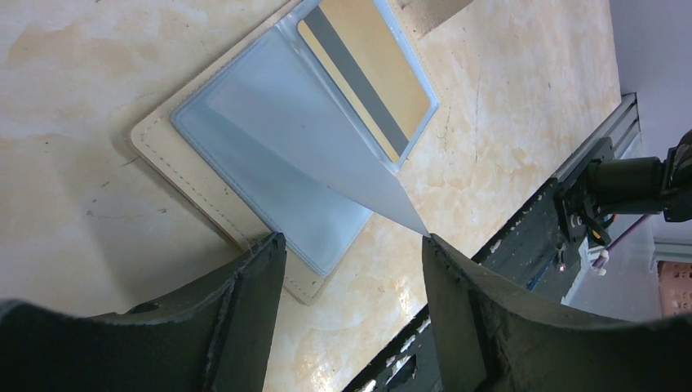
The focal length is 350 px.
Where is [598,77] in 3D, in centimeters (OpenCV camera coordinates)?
(33.5, -16.1, 47.3)

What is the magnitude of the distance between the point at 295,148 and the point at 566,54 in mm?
387

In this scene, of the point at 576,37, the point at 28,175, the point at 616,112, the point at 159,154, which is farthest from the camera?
the point at 616,112

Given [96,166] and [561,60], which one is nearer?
[96,166]

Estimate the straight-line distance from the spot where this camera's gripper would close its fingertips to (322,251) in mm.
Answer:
26

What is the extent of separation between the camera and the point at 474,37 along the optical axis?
0.267m

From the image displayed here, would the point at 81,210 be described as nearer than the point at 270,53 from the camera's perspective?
Yes

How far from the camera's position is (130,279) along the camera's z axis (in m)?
0.119

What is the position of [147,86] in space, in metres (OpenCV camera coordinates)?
(-0.072, -0.039, 0.123)

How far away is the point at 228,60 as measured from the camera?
14.2 centimetres

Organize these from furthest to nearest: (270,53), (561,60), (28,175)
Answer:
(561,60) → (270,53) → (28,175)

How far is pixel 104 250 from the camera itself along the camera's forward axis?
114 mm

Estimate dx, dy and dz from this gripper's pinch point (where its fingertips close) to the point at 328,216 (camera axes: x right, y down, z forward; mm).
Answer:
(-11, -9, 21)

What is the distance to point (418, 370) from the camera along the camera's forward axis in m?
0.214

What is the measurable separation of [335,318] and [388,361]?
0.049m

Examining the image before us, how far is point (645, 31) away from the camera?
56.2 centimetres

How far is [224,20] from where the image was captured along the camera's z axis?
142mm

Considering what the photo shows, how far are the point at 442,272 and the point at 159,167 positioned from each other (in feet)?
0.345

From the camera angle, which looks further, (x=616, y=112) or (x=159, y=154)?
(x=616, y=112)

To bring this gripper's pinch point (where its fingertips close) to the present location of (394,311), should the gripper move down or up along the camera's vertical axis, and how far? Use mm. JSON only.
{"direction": "down", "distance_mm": 47}

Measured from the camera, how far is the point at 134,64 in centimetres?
12.1

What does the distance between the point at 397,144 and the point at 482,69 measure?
0.124 metres

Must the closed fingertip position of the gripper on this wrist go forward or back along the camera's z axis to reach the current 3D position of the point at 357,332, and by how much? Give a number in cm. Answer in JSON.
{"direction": "forward", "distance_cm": 3.6}

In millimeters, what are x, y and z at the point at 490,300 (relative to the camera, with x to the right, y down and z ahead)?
(31, 23, 79)

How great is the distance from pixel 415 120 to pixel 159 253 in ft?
0.514

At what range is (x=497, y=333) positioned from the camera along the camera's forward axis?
0.072m

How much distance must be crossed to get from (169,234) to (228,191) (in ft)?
0.089
